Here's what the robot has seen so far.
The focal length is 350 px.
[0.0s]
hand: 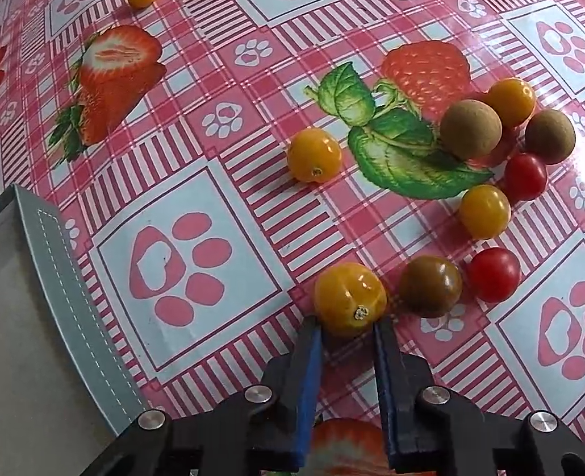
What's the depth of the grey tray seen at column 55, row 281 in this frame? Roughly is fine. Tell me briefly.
Close to 0.11 m.
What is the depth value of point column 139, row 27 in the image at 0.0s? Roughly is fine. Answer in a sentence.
Point column 139, row 27 in the image at 0.0s sits about 0.17 m away.
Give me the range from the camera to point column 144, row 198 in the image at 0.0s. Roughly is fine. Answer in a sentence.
Its depth is about 0.15 m.
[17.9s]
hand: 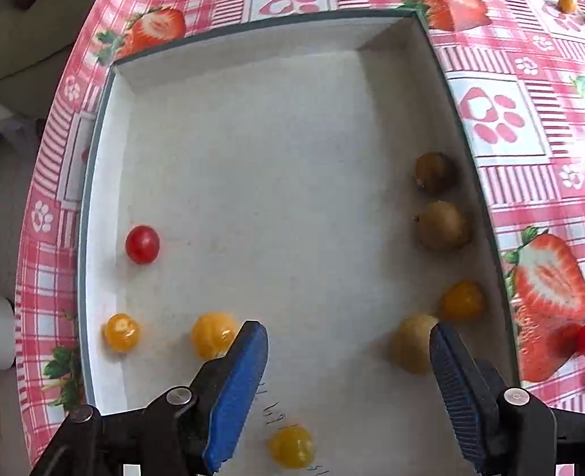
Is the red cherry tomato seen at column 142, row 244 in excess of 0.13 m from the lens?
yes
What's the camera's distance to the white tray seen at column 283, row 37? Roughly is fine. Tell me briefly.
Somewhere near 0.20 m.
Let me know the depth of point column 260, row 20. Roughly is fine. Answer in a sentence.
Point column 260, row 20 sits about 0.19 m away.
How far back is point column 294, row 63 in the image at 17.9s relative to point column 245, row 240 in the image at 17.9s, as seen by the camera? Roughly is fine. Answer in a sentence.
It's 0.03 m farther away.
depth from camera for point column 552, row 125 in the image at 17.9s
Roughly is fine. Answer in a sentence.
It's about 0.18 m away.
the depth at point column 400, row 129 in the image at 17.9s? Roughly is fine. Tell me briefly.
Maybe 0.19 m.
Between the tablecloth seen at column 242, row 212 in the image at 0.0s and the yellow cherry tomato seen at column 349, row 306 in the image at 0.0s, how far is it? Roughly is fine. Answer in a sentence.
I get 0.06 m.
